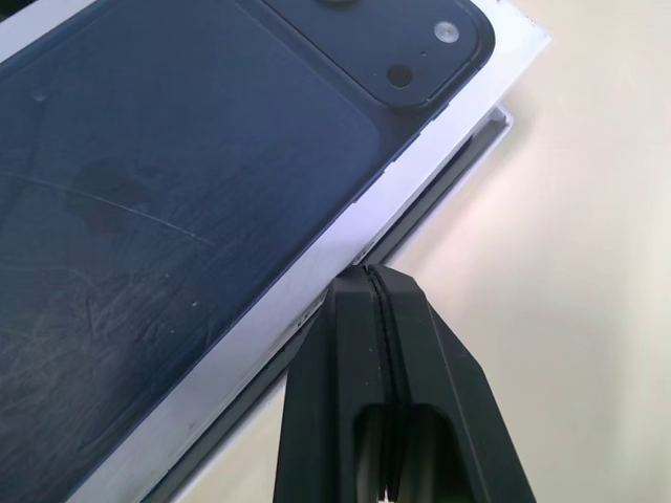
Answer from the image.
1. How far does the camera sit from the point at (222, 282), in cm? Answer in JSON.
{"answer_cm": 8.8}
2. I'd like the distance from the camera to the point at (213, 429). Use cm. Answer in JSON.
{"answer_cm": 9.3}
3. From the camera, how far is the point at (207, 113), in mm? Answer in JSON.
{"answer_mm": 96}
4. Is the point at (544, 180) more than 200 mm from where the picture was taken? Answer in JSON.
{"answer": false}
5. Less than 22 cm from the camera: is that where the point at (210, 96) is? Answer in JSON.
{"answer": true}
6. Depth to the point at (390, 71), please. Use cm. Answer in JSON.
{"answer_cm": 10.3}
